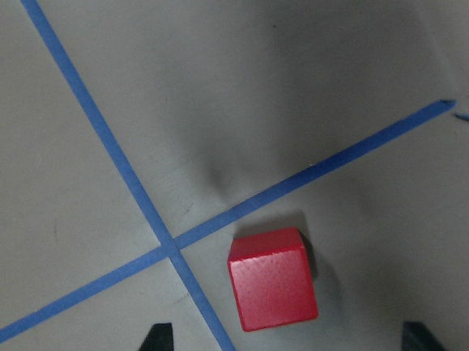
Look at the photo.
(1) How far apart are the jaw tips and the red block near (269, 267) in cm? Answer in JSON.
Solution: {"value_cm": 6.9}
